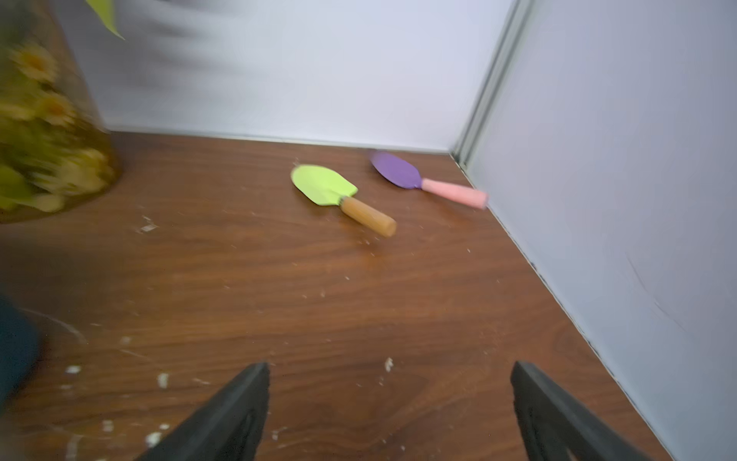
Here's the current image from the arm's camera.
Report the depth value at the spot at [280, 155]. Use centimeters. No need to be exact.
45cm
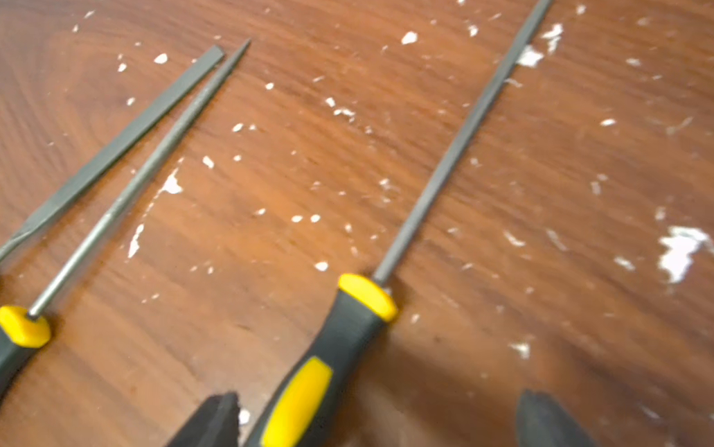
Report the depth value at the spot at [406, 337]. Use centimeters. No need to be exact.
13cm
